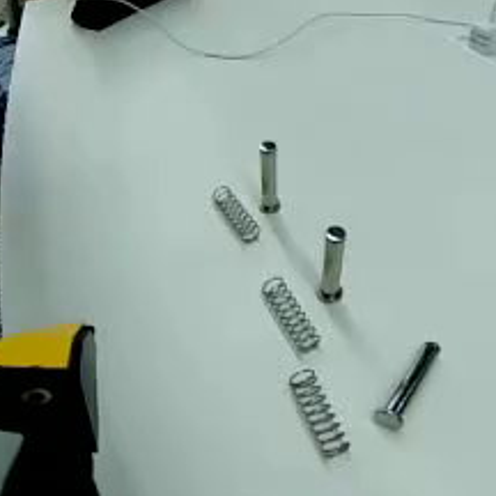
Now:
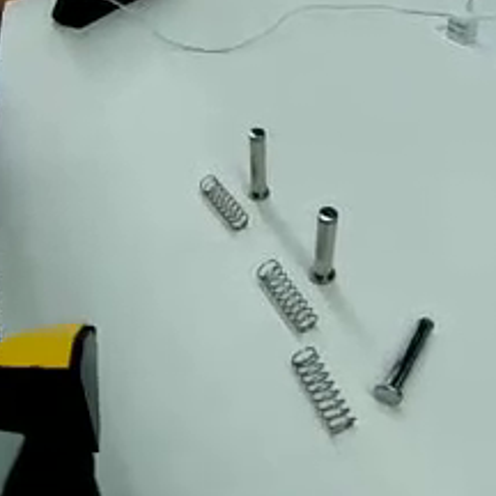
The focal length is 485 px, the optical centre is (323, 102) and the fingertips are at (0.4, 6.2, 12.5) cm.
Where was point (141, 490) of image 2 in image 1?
[142, 492]
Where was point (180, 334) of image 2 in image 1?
[184, 346]
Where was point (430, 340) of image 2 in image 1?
[436, 364]
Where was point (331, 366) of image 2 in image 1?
[330, 388]
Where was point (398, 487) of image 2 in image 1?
out of view
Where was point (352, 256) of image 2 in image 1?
[360, 271]
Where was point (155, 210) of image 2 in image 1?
[167, 218]
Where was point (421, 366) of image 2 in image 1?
[424, 391]
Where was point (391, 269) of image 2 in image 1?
[399, 289]
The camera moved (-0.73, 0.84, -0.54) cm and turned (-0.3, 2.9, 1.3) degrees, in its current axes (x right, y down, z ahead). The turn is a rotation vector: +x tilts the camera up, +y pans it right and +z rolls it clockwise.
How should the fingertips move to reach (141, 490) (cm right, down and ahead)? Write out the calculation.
In image 1: (142, 492)
Lens distortion: too large to triangulate
Depth ~ 16.7 cm
Right of the camera ~ -8.9 cm
Down from the camera ~ 19.0 cm
From the fingertips = (right, down, depth) - fingertips = (-8.9, 19.0, 16.7) - (0.4, 6.2, 12.5) = (-9.3, 12.8, 4.2) cm
Would closing now pinch that exact spot? no
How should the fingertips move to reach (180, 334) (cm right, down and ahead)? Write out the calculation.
In image 1: (184, 346)
Lens distortion: large, but it has little effect on this depth
With the camera's turn undone = (184, 346) rotated by (0.3, -2.9, -1.3) degrees = (163, 350)
Disparity in x = 163 - 180 = -17 px
Pixels from centre = 163 - 323 = -160 px
Depth = (focal length * move right - pixels from centre * move ahead) / disparity = (485 * (-0.73) - (-160) * (-0.54)) / (-17) = (-354.05 - 86.4) / (-17) = -440.45 / (-17) = 25.9 cm
Right of the camera ~ -8.6 cm
Down from the camera ~ 14.0 cm
From the fingertips = (right, down, depth) - fingertips = (-8.6, 14.0, 25.9) - (0.4, 6.2, 12.5) = (-9.0, 7.8, 13.4) cm
Would closing now pinch that exact spot? no
